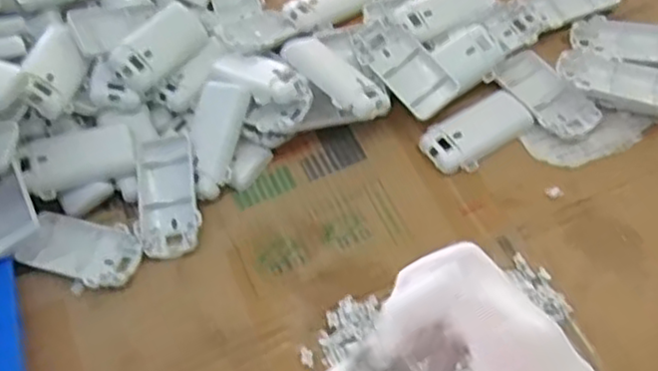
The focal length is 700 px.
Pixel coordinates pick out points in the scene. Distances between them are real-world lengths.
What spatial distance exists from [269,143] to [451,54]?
0.167 meters

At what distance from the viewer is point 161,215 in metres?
0.544

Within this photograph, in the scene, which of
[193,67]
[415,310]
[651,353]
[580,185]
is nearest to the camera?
[415,310]

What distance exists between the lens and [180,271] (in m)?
0.527

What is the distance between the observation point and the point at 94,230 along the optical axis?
545mm

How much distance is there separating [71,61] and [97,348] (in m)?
0.229

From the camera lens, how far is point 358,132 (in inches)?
23.14

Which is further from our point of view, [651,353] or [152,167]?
[152,167]

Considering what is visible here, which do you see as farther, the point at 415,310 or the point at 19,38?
the point at 19,38

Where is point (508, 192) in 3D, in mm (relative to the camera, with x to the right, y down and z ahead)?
(141, 6, 548)

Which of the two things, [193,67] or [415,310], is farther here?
[193,67]

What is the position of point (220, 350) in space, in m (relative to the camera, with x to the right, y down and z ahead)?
(-0.076, 0.115, 0.491)

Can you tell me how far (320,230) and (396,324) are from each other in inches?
9.24

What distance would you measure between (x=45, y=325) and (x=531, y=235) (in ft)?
1.185

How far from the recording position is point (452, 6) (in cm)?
61.5

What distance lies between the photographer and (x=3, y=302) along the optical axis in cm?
49.5

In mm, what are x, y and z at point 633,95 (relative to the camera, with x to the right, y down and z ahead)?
(246, -73, 567)

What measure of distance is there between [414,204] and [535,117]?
0.424ft

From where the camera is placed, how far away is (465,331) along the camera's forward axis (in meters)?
0.299

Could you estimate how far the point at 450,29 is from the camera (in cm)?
61.2

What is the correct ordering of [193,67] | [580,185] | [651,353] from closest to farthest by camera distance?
[651,353], [580,185], [193,67]

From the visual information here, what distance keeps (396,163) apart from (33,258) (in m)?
0.289

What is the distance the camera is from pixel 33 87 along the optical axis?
524 mm
